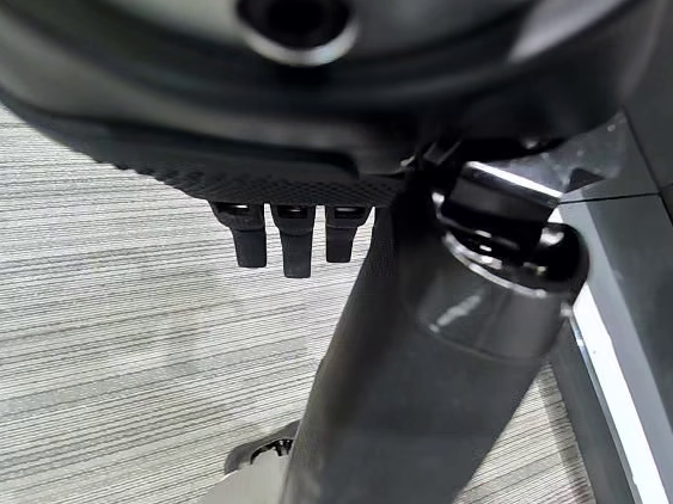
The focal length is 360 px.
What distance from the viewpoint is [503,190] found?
0.07 metres

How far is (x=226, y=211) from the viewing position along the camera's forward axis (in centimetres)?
11.0

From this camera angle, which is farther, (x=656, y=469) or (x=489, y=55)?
(x=656, y=469)

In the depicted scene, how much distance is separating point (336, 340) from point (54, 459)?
1.863ft

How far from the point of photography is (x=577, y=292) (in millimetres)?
70

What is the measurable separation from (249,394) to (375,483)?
515 millimetres

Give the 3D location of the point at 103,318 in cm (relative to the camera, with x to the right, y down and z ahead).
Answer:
(-33.4, 9.6, 52.2)

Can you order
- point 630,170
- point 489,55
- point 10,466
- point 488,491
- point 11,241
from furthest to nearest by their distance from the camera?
point 630,170, point 488,491, point 11,241, point 10,466, point 489,55

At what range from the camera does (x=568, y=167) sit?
2.63 inches

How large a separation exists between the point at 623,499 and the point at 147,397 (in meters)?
0.77

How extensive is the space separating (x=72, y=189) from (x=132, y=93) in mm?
630

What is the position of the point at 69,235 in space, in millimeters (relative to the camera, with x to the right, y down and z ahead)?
(-391, -23, 541)

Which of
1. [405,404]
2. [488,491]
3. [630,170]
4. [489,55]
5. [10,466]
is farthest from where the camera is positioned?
[630,170]

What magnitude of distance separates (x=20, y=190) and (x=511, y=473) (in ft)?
3.06

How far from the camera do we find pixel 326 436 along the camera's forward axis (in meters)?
0.09

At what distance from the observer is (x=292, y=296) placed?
2.042 ft

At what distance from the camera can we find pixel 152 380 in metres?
0.52

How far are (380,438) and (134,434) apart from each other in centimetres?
54.2

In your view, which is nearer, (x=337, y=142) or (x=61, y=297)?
(x=337, y=142)

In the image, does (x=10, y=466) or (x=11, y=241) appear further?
(x=11, y=241)

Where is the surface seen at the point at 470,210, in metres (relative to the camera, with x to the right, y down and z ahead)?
(0.026, -0.008, 0.071)

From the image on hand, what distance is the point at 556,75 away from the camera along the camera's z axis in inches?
2.07

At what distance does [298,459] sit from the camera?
106mm
